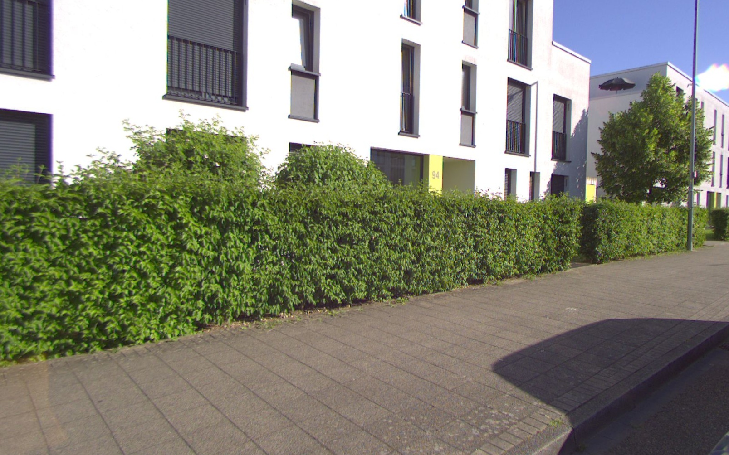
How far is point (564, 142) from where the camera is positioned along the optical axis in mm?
17103

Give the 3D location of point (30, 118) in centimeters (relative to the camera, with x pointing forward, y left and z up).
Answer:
(673, 490, 155)

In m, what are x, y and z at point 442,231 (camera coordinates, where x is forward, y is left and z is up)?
(6.82, -1.20, -0.05)

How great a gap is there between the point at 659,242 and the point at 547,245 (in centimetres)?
701

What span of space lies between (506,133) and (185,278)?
39.2 ft

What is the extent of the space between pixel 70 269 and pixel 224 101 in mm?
5321

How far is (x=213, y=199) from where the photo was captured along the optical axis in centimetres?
458

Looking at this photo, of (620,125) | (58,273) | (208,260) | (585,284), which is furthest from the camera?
(620,125)

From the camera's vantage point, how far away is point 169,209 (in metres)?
4.33

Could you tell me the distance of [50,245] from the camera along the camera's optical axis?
384cm

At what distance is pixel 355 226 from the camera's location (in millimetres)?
5785

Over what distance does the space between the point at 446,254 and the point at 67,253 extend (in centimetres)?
489

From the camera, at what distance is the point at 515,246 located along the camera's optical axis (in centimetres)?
808

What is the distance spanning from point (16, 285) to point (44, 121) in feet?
13.6

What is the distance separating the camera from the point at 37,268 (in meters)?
3.89

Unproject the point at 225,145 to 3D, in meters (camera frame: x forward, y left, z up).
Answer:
(5.65, 1.73, 0.99)

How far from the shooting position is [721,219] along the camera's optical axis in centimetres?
1958

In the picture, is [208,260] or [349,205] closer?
[208,260]

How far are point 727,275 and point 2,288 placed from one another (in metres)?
11.8

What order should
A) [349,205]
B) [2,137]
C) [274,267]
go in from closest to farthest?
[274,267], [349,205], [2,137]

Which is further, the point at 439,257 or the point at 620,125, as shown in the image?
the point at 620,125

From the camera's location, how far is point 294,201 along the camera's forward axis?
5.27 metres

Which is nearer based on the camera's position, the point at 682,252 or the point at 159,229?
the point at 159,229
